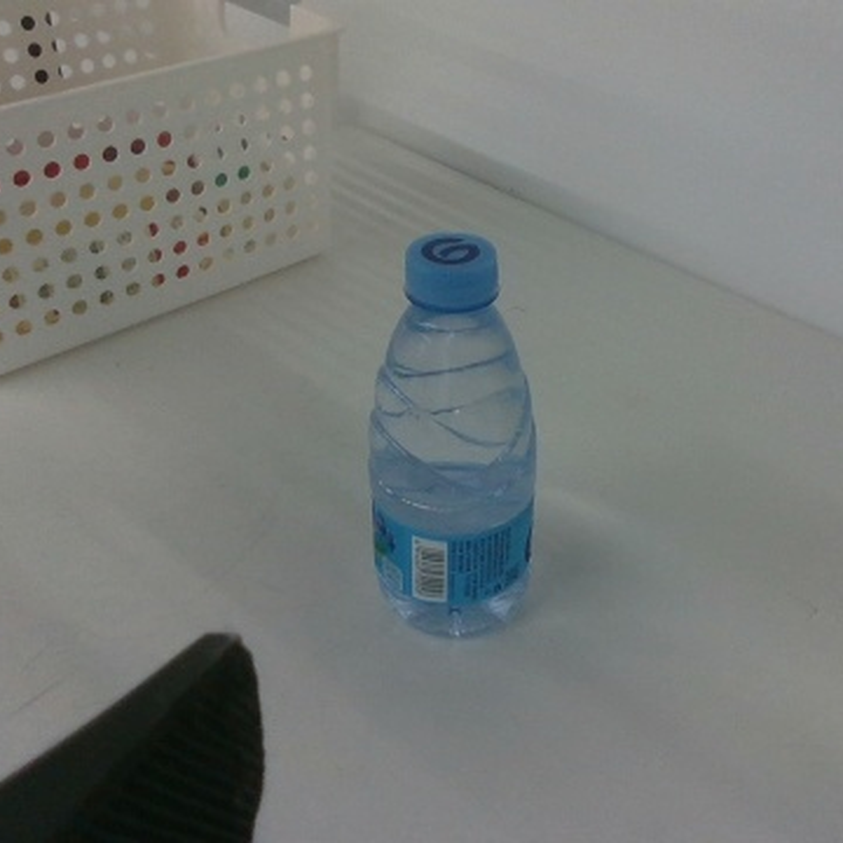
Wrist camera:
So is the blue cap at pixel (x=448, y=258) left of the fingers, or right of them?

left

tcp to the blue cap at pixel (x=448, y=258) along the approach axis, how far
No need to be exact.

about 0.24 m

